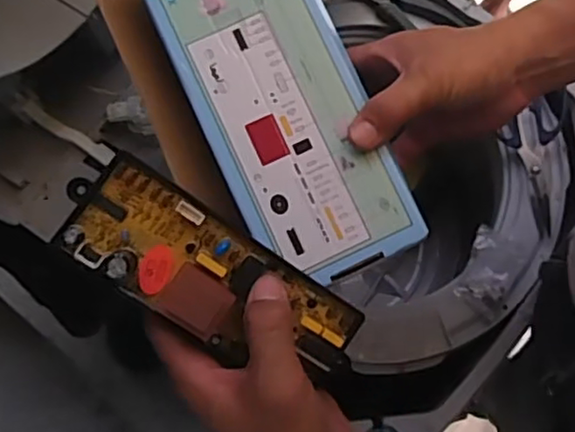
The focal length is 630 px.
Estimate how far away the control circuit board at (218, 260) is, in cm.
34.6
